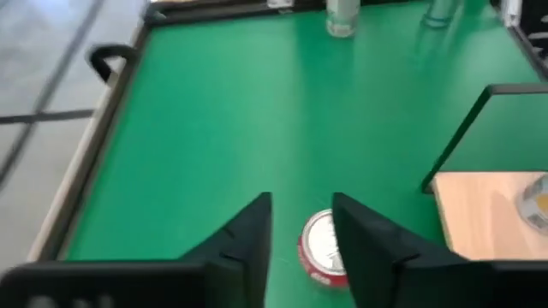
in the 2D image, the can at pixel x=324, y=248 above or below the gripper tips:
below
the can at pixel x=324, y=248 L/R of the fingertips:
right
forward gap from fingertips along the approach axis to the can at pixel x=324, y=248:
9.5 cm
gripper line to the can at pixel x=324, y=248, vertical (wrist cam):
9.6 cm down
